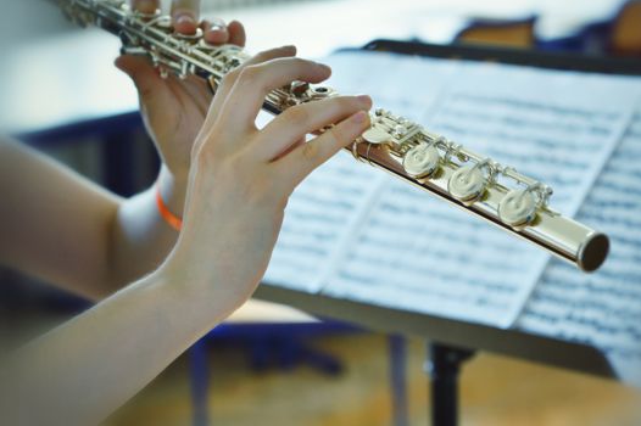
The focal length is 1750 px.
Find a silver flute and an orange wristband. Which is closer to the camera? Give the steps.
Silver flute: at (372, 149), depth ~ 131.8 cm
Orange wristband: at (166, 211), depth ~ 156.0 cm
Comparison: 131.8 < 156.0
Closer: silver flute
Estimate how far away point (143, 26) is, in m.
1.51
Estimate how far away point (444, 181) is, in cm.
130.0
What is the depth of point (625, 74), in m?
1.64
